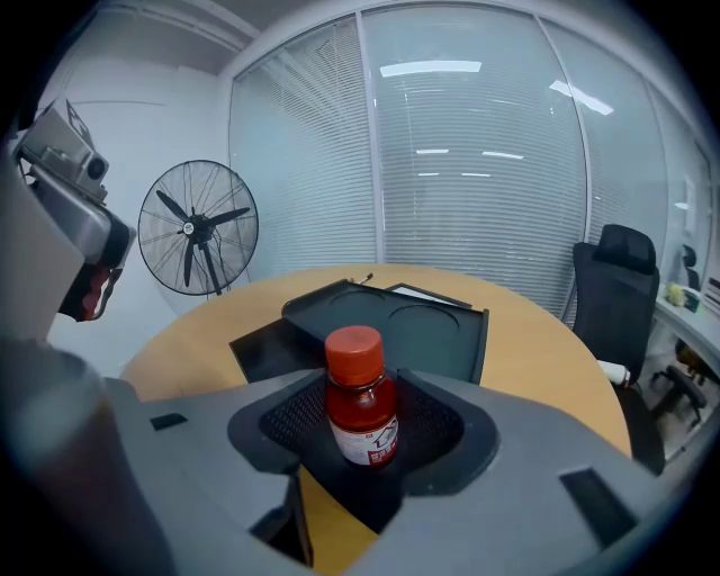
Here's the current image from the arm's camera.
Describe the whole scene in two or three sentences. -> A grey gripper with dark pads holds a small bottle with a red cap above a round wooden table, on which dark trays or panels are lying. Behind the table are glass partitions with blinds. A large black fan stands to the left and a black office chair is on the right.
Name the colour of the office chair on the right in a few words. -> The chair is black.
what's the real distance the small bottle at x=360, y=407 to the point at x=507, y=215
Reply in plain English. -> Close to 36.2in.
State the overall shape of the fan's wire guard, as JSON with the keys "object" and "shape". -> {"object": "fan guard", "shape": "round"}
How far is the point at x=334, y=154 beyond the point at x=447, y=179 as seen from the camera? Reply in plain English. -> 4.0in farther.
